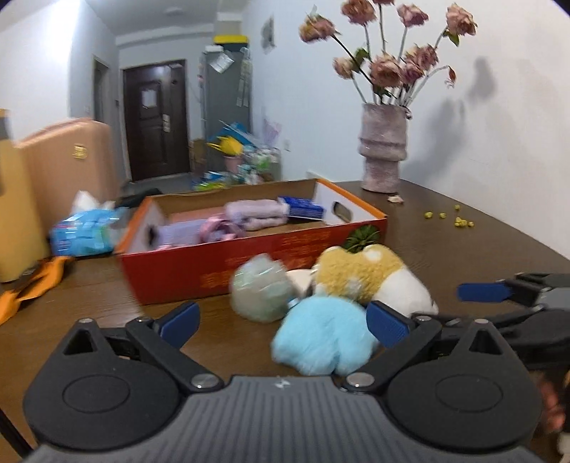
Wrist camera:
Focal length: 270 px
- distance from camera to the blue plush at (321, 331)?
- The depth is 20.5 centimetres.
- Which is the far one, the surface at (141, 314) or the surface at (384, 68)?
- The surface at (384, 68) lies farther out.
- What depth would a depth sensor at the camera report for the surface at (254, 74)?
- That's 245.4 centimetres.
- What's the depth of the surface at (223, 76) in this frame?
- Somewhere near 256.3 centimetres.
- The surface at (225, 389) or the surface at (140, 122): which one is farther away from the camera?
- The surface at (140, 122) lies farther out.
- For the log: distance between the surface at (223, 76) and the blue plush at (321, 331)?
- ~310.5 centimetres
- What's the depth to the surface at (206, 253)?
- The camera is 27.1 centimetres from the surface at (206, 253).
